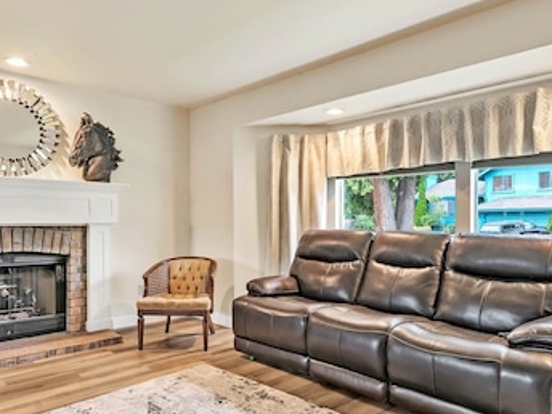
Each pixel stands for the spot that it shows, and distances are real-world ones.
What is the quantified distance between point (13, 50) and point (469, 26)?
319 centimetres

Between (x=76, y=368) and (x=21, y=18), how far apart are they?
95.6 inches

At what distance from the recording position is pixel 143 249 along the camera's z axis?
469 centimetres

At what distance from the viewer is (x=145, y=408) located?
2462 millimetres

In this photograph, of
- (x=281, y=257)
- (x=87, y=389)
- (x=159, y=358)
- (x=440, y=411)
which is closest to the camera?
(x=440, y=411)

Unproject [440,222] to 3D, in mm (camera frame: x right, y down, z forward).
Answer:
(1418, 146, 3777)

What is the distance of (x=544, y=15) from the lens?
2523 mm

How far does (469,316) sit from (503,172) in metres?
1.30

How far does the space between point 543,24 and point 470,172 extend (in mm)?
1258

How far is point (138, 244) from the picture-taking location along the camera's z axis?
4648 mm

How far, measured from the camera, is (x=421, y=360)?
232 centimetres

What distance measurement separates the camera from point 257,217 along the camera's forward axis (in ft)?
15.1

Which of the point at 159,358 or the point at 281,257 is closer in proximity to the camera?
the point at 159,358

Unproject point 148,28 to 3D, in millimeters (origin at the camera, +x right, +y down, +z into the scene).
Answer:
(-844, -1167, 2965)

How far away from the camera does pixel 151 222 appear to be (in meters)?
4.77

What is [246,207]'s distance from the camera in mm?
4575

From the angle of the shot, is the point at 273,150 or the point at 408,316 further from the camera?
the point at 273,150

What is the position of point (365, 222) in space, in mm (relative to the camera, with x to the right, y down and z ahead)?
(872, 165, 4288)

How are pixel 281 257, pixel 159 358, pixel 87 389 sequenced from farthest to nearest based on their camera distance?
pixel 281 257 → pixel 159 358 → pixel 87 389

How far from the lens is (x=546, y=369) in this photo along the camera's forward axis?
1.94m

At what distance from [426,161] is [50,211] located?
3269 millimetres

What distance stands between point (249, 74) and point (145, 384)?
8.76ft

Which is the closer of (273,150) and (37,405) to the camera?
(37,405)
